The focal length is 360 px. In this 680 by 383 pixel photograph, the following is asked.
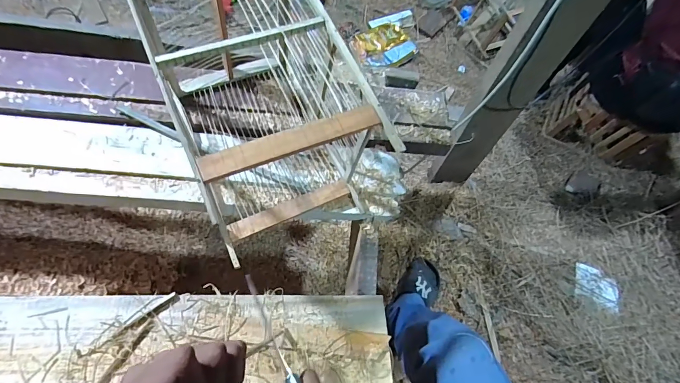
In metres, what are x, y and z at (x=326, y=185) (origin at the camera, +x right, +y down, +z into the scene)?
(-0.023, -0.011, 0.604)

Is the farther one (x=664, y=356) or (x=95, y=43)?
(x=664, y=356)

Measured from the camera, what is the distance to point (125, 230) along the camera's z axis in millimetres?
963

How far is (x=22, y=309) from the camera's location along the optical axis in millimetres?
432

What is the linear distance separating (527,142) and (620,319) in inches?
26.85

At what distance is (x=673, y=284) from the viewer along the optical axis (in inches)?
48.25

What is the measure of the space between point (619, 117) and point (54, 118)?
1.542 metres

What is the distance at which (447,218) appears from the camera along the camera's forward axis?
1.184 meters

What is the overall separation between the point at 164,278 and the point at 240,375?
58.6 centimetres

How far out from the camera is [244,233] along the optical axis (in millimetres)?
554

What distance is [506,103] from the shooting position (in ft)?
2.630

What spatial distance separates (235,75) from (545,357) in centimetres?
111.7

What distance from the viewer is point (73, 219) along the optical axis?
0.948m

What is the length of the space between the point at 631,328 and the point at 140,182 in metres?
1.396

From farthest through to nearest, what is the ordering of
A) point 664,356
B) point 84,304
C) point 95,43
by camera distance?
point 664,356 → point 95,43 → point 84,304

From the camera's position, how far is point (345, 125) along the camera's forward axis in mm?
404

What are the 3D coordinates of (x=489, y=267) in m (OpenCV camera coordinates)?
(0.462, 0.233, 1.134)

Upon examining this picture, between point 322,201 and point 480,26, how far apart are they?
60.31 inches

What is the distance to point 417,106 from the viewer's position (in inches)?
27.10

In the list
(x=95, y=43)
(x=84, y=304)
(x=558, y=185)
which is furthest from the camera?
(x=558, y=185)

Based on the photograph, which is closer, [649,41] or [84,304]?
[84,304]

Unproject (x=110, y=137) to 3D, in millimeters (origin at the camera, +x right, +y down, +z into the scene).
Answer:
(-390, -91, 605)

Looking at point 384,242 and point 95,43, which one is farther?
point 384,242
